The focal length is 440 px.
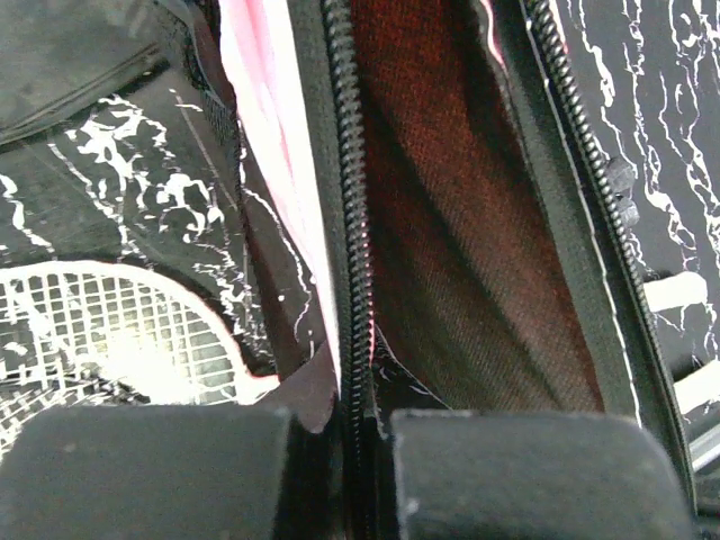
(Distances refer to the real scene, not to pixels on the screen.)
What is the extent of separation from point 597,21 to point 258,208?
0.336 m

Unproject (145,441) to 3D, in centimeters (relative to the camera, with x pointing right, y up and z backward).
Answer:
(-1.6, -1.2, -3.2)

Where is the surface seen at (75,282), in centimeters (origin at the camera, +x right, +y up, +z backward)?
(-18.1, -0.6, -27.5)

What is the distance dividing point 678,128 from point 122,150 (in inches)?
18.88

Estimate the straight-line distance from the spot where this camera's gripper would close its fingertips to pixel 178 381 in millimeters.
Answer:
198

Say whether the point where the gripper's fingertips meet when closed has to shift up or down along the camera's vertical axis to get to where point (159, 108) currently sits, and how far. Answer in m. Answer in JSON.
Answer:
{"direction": "up", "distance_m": 0.127}

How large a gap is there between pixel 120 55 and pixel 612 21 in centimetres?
39.7

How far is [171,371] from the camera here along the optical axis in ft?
0.965

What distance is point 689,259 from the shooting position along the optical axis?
43.1 cm

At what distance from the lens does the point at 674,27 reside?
0.402 m

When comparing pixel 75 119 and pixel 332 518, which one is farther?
pixel 75 119

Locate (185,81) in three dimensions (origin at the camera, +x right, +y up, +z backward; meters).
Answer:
(-0.116, 0.127, -0.286)

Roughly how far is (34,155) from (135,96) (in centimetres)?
7.1

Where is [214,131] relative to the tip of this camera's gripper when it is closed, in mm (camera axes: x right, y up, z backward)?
(-98, 116, -146)

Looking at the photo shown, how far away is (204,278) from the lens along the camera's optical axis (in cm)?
30.1

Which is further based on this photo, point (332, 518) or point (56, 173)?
point (56, 173)

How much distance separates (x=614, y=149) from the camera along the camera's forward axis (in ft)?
1.291

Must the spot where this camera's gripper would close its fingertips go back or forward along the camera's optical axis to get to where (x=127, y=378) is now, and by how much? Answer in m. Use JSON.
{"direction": "forward", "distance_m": 0.138}

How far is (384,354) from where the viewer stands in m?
0.110

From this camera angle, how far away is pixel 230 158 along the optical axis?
0.981ft

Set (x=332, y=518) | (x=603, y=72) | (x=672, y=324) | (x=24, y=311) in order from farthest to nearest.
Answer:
(x=672, y=324), (x=603, y=72), (x=24, y=311), (x=332, y=518)

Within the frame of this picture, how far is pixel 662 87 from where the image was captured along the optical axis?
40.4cm

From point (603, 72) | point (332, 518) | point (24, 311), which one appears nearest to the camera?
point (332, 518)

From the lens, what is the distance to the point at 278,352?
31.9cm

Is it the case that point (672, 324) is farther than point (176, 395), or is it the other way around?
point (672, 324)

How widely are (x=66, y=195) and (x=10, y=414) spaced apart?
14.0 cm

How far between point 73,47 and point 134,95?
4.0 cm
